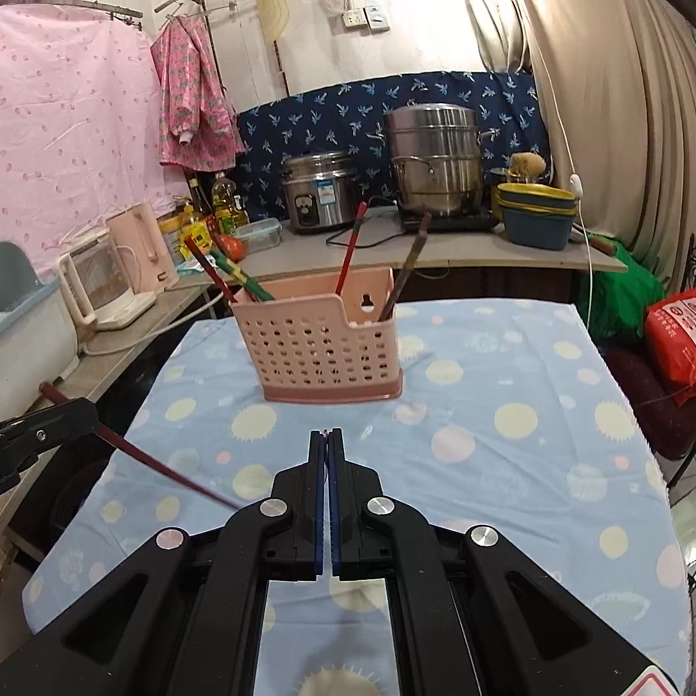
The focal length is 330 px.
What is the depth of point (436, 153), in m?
0.702
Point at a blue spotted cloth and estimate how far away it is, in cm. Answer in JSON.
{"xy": [512, 429], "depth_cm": 31.6}
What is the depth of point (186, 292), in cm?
72.8
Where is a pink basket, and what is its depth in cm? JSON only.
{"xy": [316, 346], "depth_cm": 37.5}
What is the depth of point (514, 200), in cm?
63.4
